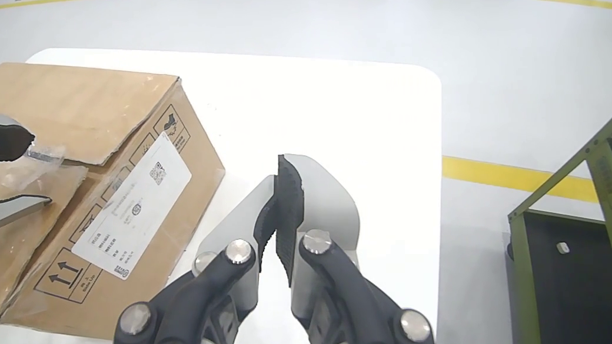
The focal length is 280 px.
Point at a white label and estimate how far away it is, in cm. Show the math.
Position in the image: (142, 206)
Edge pixels: (96, 266), (181, 157)
Span in pixels = √((181 - 96)² + (266 - 157)²) = 138 px
Real span ≈ 12.8 cm
Distance = focal length × real span / span in pixels = 280 × 12.8 / 138 = 26.0 cm
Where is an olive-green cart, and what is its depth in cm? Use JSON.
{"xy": [562, 230], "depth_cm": 73.2}
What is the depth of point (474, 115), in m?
1.197
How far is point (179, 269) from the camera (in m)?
0.338
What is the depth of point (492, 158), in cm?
106.8
